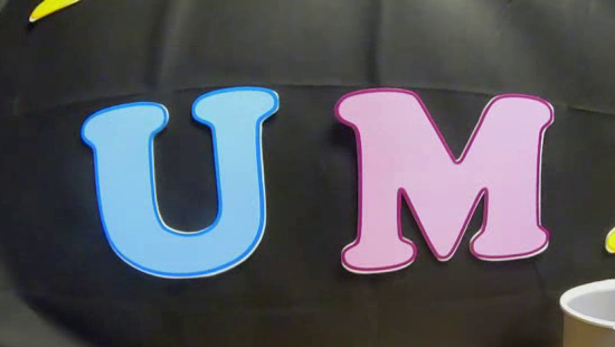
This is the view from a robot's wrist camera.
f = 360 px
Operator: At what distance from the camera does the point at column 236, row 18 appear? No need to be exact. Tell me briefly.
Robot: Close to 53cm.
Operator: What's the z-distance of the point at column 488, row 209 from the camera? No need to be exact. Answer in a sentence.
Robot: It's 50cm away.
Operator: Estimate depth: the point at column 559, row 27. No need to be exact. Answer in a sentence.
Robot: Its depth is about 50cm.
Operator: Estimate the distance from the camera to the point at column 557, row 284. No need to be exact. Tell me briefly.
Robot: 49cm or so.
